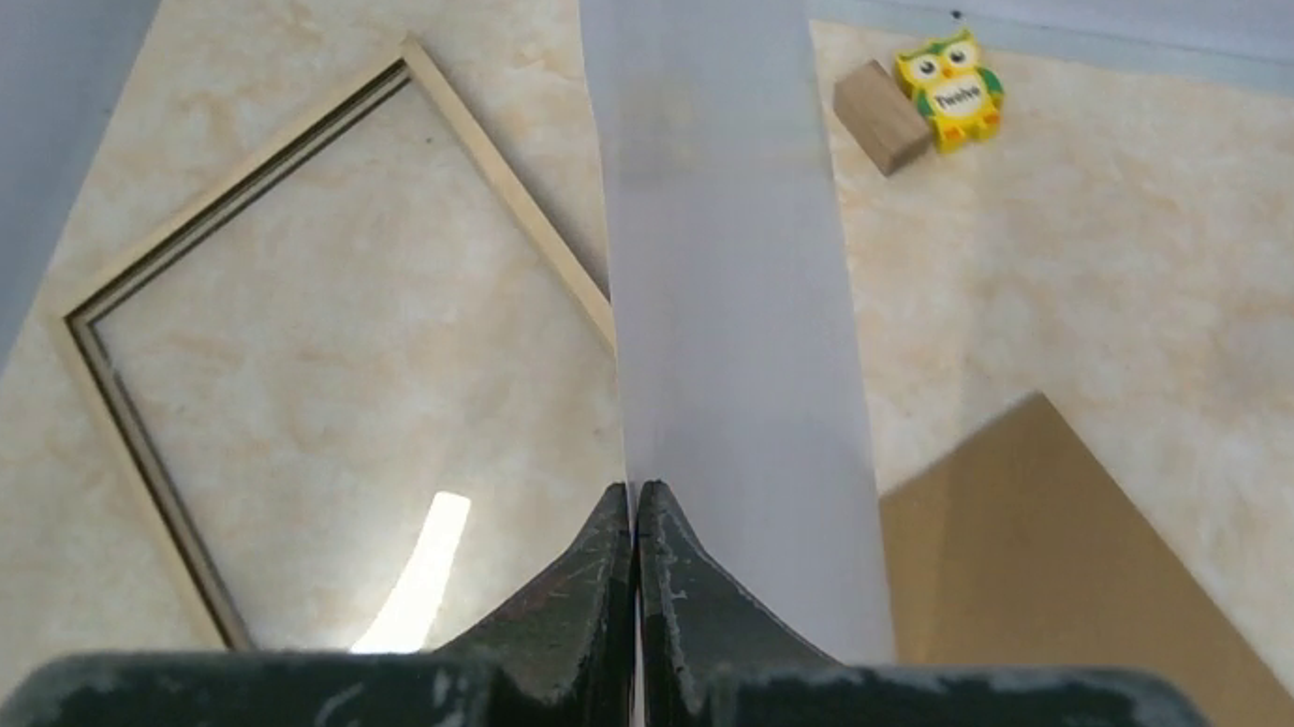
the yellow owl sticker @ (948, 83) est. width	4.8 centimetres
